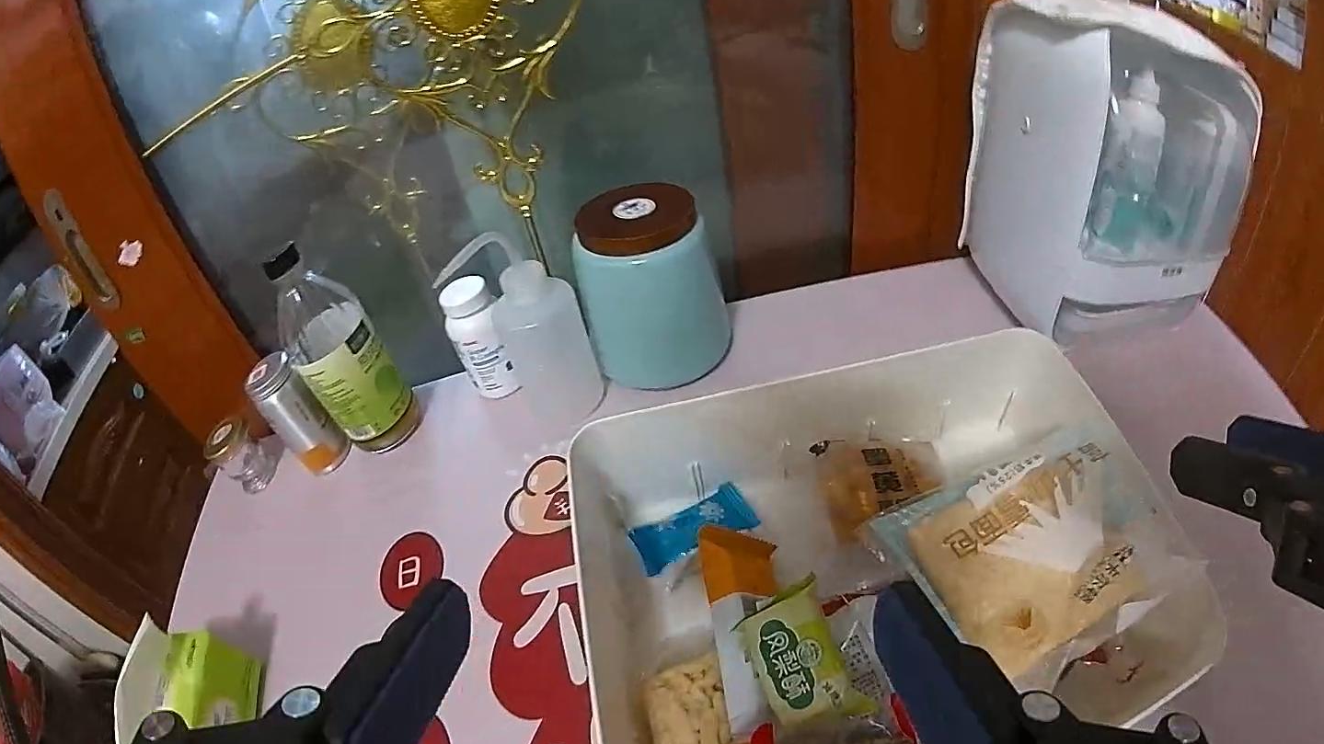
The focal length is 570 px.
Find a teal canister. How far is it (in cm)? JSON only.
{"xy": [651, 291], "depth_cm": 37.6}
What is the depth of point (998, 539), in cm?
23.3
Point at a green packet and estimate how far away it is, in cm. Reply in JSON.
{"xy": [803, 658], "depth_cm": 23.7}
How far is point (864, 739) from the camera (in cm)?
21.5
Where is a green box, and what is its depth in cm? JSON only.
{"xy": [205, 682], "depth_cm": 26.1}
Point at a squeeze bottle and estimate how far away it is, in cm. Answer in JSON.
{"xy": [544, 331], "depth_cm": 37.8}
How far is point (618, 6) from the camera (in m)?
0.33
